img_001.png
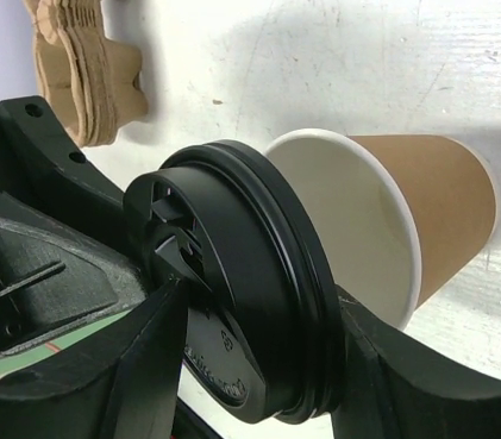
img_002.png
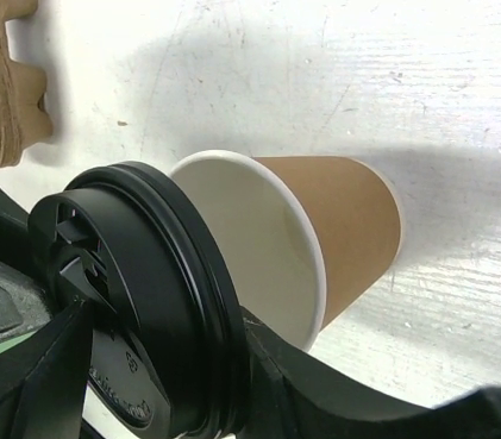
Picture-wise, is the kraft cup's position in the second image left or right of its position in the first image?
left

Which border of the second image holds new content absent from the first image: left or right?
right

